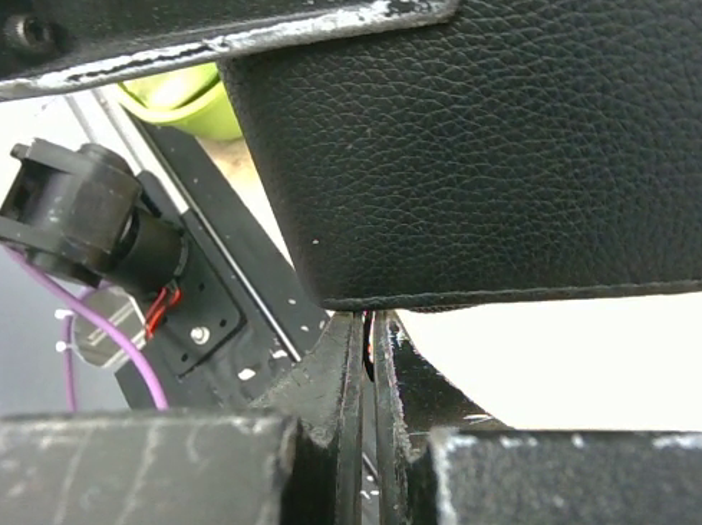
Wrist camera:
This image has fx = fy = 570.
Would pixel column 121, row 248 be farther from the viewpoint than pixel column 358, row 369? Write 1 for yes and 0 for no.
1
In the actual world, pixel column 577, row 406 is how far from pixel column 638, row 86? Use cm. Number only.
28.0
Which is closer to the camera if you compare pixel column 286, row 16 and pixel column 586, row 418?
pixel column 286, row 16
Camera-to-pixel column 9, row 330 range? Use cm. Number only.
53.7
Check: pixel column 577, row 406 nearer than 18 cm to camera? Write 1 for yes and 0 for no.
0
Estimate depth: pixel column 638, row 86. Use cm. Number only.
8.9
